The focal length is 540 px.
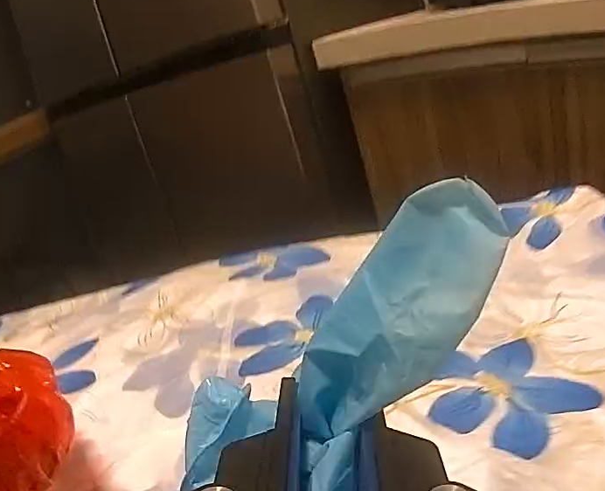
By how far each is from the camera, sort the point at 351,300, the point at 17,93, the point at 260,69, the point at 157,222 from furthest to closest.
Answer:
1. the point at 17,93
2. the point at 157,222
3. the point at 260,69
4. the point at 351,300

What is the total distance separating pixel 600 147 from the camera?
2.328 feet

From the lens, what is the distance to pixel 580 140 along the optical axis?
0.72 metres

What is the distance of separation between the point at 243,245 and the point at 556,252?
0.71 meters

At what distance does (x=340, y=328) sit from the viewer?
100 millimetres

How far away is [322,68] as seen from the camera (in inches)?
34.78

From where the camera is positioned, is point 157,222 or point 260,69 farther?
point 157,222

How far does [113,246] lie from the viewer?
4.233 feet

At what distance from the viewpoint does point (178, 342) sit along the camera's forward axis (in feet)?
1.24

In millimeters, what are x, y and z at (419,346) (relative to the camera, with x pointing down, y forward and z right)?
(18, 93, 20)

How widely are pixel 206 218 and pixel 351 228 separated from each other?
11.10 inches

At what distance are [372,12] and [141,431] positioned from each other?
0.98m

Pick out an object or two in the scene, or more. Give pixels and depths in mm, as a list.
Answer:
- blue bag (401, 289): 95 mm

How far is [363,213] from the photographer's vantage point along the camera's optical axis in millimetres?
998

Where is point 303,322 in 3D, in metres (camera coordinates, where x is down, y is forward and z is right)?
(0.052, 0.362, 0.001)

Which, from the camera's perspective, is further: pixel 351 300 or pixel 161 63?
pixel 161 63

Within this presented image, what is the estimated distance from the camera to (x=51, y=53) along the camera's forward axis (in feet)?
3.53
